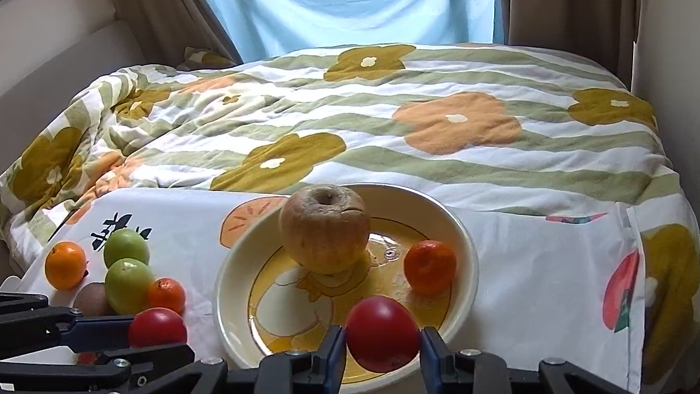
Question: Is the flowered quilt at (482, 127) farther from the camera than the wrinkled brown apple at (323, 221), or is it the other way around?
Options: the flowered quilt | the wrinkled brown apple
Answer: the flowered quilt

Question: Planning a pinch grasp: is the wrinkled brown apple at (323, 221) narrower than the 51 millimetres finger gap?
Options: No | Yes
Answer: No

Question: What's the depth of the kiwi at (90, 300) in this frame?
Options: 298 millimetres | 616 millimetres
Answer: 298 millimetres

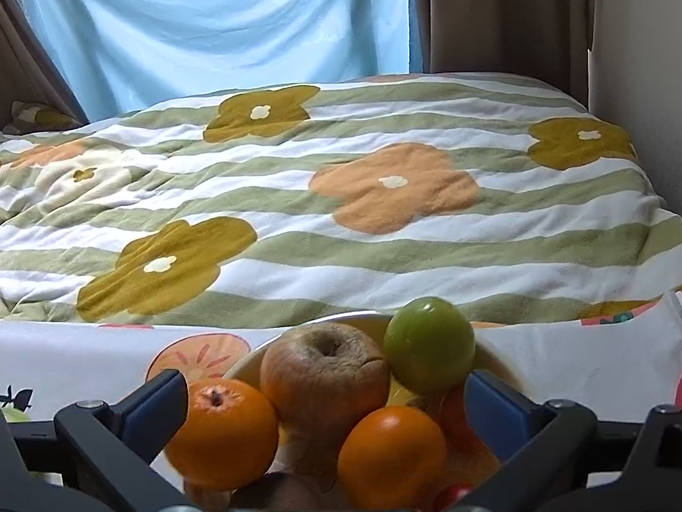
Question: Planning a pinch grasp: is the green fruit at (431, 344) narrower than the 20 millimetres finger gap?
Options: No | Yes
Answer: No

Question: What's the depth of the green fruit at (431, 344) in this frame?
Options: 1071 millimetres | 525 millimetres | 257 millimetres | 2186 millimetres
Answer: 257 millimetres

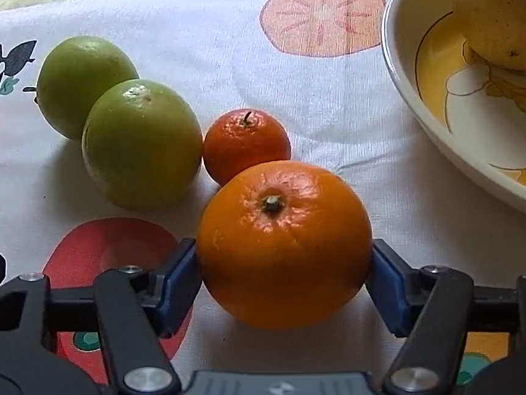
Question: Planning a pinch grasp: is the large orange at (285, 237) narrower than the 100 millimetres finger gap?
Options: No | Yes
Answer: Yes

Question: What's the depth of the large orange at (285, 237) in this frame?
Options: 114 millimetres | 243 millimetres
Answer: 114 millimetres

